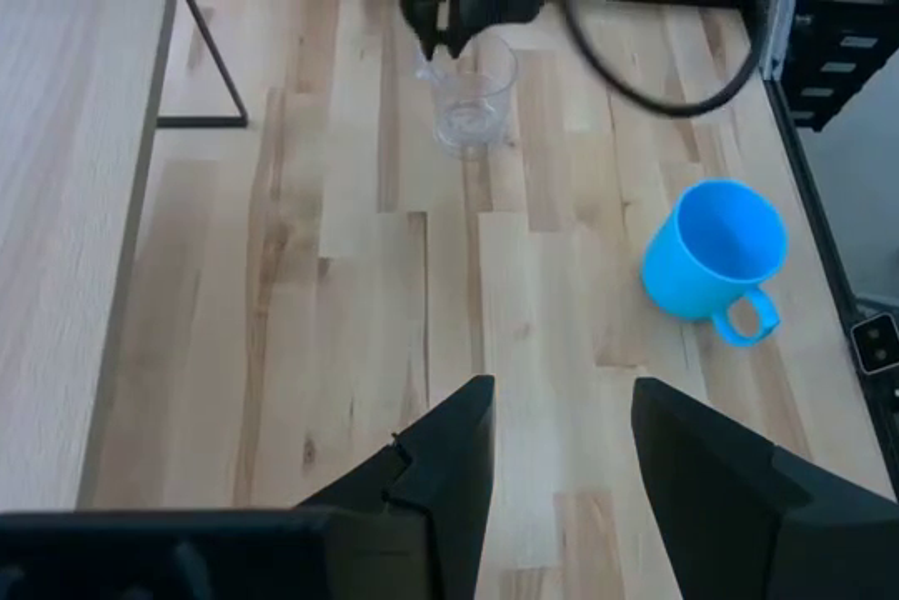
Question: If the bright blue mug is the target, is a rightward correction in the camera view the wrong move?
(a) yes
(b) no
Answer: b

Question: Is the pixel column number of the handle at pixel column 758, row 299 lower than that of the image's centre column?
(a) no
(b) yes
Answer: a

